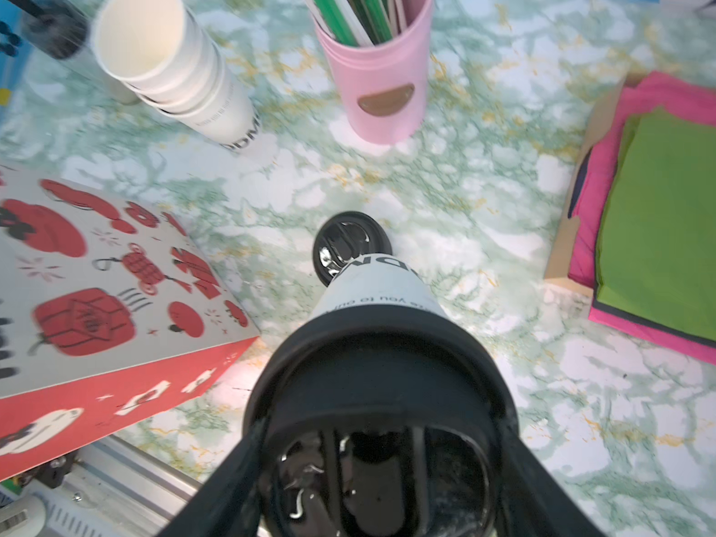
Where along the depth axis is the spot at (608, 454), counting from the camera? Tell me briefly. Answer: The spot at (608, 454) is at a depth of 0.317 meters.
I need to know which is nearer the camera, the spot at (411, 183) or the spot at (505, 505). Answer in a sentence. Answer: Of the spot at (411, 183) and the spot at (505, 505), the one in front from the camera's view is the spot at (505, 505).
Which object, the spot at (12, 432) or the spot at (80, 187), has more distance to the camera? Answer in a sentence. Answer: Ranking the spot at (12, 432) and the spot at (80, 187) by depth, the farther comes out as the spot at (80, 187).
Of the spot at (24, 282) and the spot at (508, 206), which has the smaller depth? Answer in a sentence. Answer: Of the spot at (24, 282) and the spot at (508, 206), the one in front from the camera's view is the spot at (24, 282).
